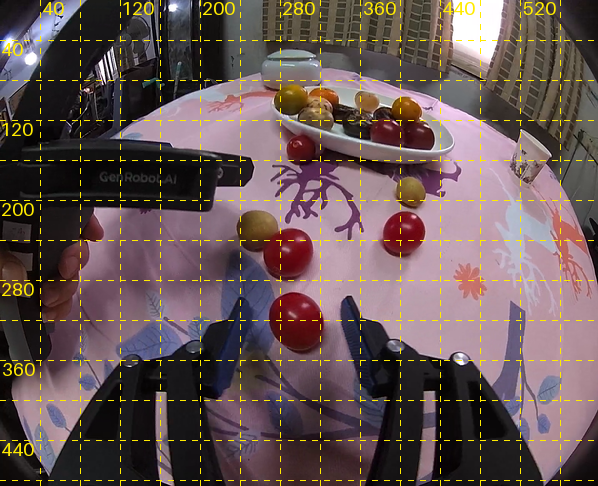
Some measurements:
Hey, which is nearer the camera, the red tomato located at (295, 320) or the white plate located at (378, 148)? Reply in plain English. In the depth comparison of the red tomato located at (295, 320) and the white plate located at (378, 148), the closer one is the red tomato.
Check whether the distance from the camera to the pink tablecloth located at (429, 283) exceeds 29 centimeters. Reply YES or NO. NO
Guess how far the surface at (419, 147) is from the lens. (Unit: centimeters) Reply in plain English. The surface at (419, 147) is at a depth of 22 centimeters.
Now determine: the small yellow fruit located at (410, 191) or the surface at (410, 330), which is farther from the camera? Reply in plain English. Measured from the camera, the farther of the small yellow fruit located at (410, 191) and the surface at (410, 330) is the small yellow fruit located at (410, 191).
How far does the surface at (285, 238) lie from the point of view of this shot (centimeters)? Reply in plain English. The depth of the surface at (285, 238) is 14 centimeters.
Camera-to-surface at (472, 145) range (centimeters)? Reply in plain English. The surface at (472, 145) is at a depth of 29 centimeters.
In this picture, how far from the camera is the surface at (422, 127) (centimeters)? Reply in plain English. From the lens, the surface at (422, 127) is about 21 centimeters away.
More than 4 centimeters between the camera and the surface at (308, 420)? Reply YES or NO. YES
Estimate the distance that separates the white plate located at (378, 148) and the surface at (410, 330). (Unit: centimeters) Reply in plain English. A straight line from the white plate located at (378, 148) to the surface at (410, 330) would be 15 centimeters long.
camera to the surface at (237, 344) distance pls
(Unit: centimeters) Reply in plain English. The surface at (237, 344) has a depth from the camera of 9 centimeters.
